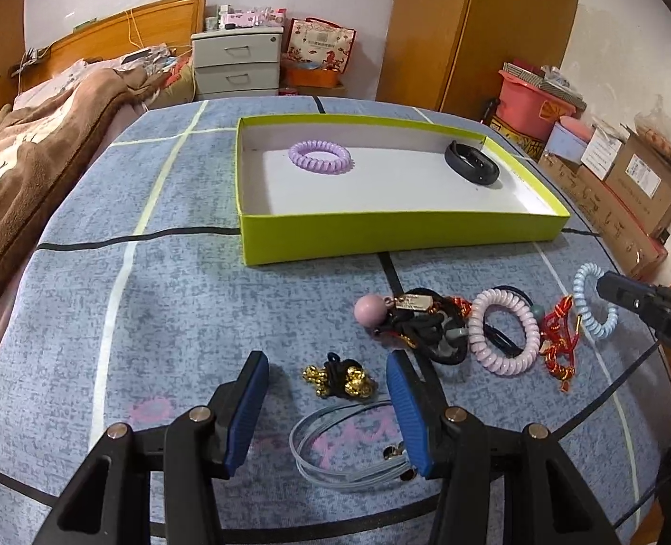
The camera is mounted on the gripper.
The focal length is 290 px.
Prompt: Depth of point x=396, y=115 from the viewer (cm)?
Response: about 35.0cm

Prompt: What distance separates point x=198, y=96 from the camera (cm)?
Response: about 104.9cm

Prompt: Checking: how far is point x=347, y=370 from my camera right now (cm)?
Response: about 11.2cm

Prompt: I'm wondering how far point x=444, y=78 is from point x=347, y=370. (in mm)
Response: about 1165mm

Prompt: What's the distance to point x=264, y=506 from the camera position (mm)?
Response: about 80mm

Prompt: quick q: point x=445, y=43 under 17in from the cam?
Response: no

